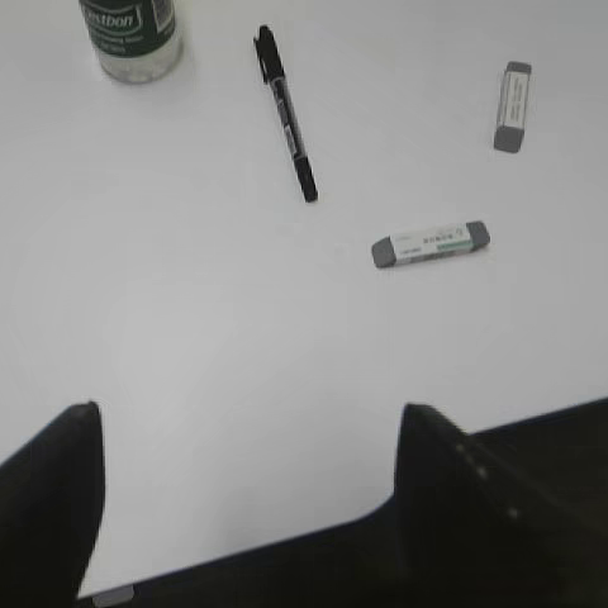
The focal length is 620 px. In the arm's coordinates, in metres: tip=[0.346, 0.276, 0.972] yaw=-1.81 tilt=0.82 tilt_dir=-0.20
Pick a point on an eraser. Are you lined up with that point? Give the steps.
Eraser: pixel (431, 243)
Where the gripper would land if it went straight down: (254, 539)
Offset right in the image ≈ 0.100 m
Offset up in the image ≈ 0.155 m
Image right, in the arm's axes = (cos(yaw), sin(yaw)) = (cos(-1.81), sin(-1.81)) = (-0.237, -0.972)
Image up, in the arm's axes = (-sin(yaw), cos(yaw)) = (0.972, -0.237)
Move = offset right * image right + offset up * image up = 0.100 * (-0.237, -0.972) + 0.155 * (0.972, -0.237) = (0.127, -0.134) m
New position = tip + move = (0.346, 0.276) + (0.127, -0.134) = (0.473, 0.142) m
Distance to move = sqrt(0.127^2 + (-0.134)^2) = 0.185 m
Lined up (within 0.02 m)? 0.185 >= 0.02, so no
